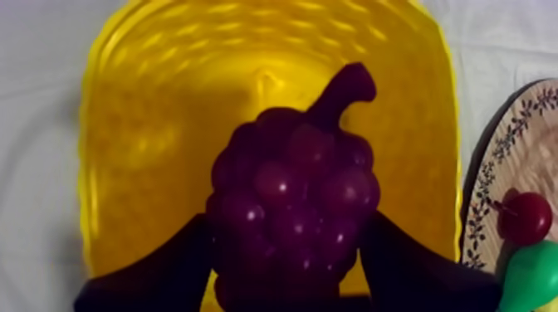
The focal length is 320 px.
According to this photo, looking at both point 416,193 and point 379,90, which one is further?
point 379,90

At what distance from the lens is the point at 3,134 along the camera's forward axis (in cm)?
24.7

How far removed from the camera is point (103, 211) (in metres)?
0.153

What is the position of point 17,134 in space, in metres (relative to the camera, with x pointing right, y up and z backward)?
(-0.267, 0.025, -0.247)

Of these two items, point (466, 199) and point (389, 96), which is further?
point (466, 199)

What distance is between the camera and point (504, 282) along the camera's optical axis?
24.4cm

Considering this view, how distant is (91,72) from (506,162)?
0.334 meters

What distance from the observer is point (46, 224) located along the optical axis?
246mm

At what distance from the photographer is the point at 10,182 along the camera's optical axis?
0.807ft

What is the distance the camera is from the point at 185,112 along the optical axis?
0.245m

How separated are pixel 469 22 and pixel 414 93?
0.567 feet

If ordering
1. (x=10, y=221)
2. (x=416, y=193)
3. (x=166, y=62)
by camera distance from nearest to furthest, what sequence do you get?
(x=416, y=193)
(x=166, y=62)
(x=10, y=221)

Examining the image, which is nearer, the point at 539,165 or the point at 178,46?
the point at 178,46

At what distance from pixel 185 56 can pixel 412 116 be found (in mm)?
159

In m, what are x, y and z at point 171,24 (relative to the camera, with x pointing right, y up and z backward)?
(-0.064, 0.081, -0.174)

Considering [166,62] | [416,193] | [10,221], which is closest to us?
[416,193]

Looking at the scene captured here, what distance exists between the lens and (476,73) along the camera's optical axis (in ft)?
0.855

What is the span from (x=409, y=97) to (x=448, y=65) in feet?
0.125

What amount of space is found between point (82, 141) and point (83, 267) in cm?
17.7

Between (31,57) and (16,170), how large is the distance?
0.118 metres

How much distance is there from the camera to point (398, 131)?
0.197 meters

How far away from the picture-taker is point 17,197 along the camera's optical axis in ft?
0.807

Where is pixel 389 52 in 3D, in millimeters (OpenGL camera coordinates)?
(70, 67, -187)
